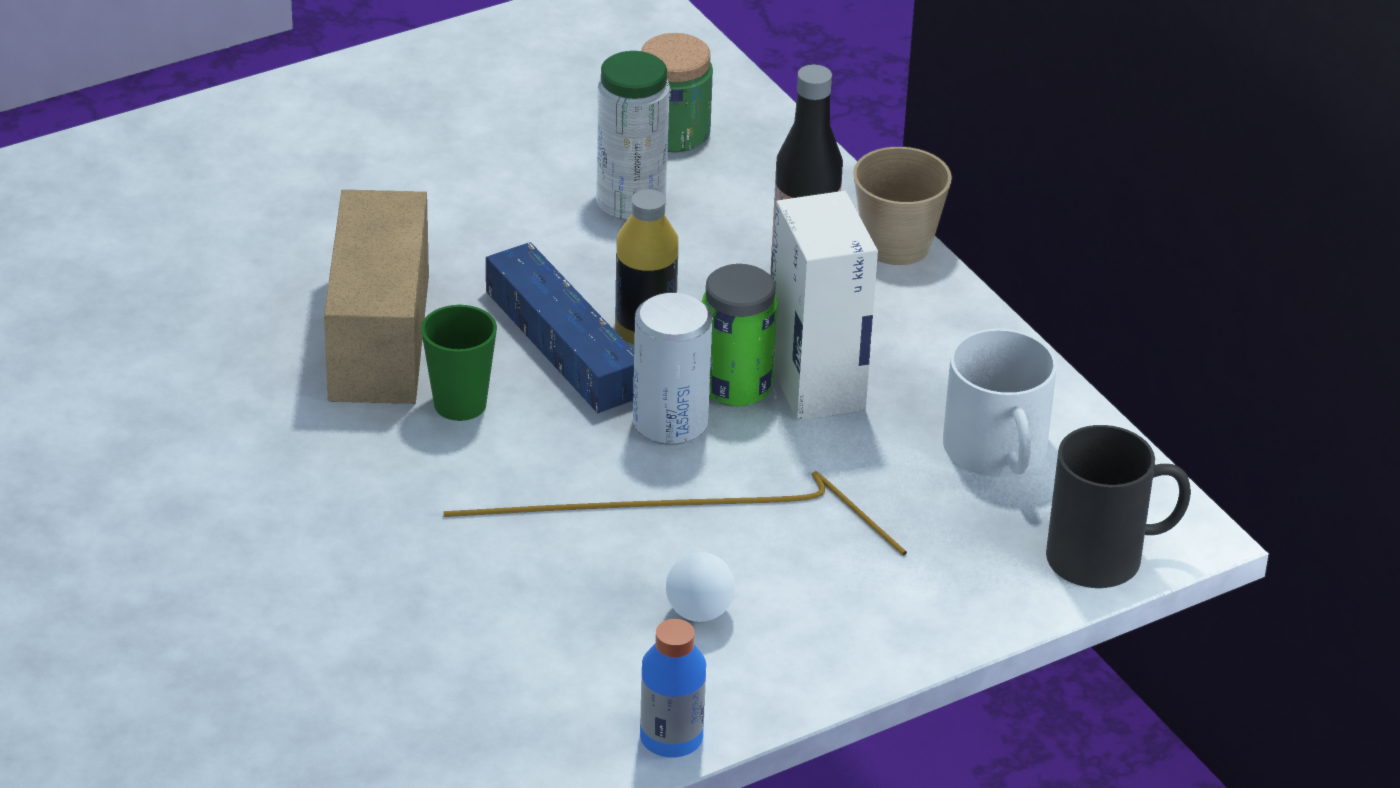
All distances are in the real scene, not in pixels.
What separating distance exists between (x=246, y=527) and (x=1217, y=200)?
110.0cm

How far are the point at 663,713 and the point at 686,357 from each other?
38.5cm

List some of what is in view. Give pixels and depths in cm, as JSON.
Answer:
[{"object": "jar", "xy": [741, 333], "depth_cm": 309.2}, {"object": "can", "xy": [672, 368], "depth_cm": 304.8}]

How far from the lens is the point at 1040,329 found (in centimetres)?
394.6

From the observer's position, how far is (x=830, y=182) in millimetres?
3193

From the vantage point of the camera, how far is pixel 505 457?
121.54 inches

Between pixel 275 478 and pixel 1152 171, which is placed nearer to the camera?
pixel 275 478

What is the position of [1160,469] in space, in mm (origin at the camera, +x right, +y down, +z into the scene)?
(381, 62, 2953)

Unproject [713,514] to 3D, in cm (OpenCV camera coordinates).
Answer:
(1.1, 10.2, 303.7)

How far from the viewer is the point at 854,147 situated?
4818mm

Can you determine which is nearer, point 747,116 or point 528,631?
point 528,631

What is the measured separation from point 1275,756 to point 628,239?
3.483ft

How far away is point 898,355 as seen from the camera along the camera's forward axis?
10.544ft

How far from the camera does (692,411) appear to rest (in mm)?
3085

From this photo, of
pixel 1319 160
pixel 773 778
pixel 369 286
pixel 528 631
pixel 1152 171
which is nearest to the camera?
pixel 528 631

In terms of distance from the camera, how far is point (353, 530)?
3007mm

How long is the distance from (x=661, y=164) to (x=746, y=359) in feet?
0.975

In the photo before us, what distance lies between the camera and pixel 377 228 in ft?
10.422
